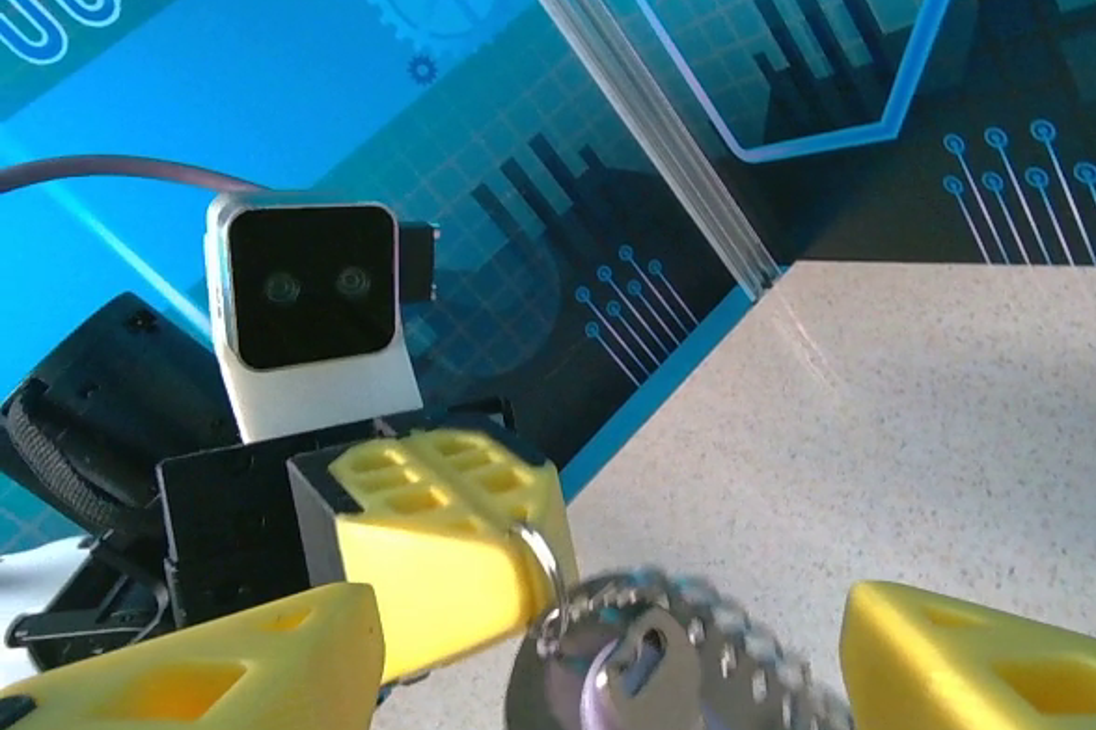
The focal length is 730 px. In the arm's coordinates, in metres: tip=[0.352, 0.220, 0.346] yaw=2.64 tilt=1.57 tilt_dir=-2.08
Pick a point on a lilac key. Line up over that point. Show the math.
Lilac key: pixel (625, 669)
Where the gripper would land: below the picture
Gap right in the picture ≈ -0.014 m
Gap up in the picture ≈ 0.014 m
Picture right, in the arm's axes = (cos(yaw), sin(yaw)) = (cos(2.64), sin(2.64)) = (-0.877, 0.481)
Picture up, in the arm's axes = (-sin(yaw), cos(yaw)) = (-0.481, -0.877)
Move = gap right * picture right + gap up * picture up = -0.014 * (-0.877, 0.481) + 0.014 * (-0.481, -0.877) = (0.006, -0.019) m
Goal = tip + move = (0.352, 0.220) + (0.006, -0.019) = (0.358, 0.201) m
Distance to move = sqrt(0.006^2 + (-0.019)^2) = 0.01992 m
Lined up already (within 0.02 m)? 0.01992 < 0.02, so yes
